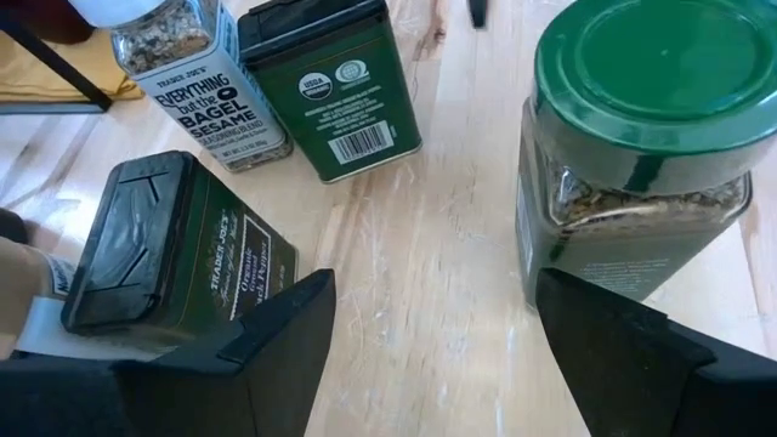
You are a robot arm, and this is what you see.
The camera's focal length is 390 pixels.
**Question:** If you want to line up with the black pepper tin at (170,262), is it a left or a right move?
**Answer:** Left.

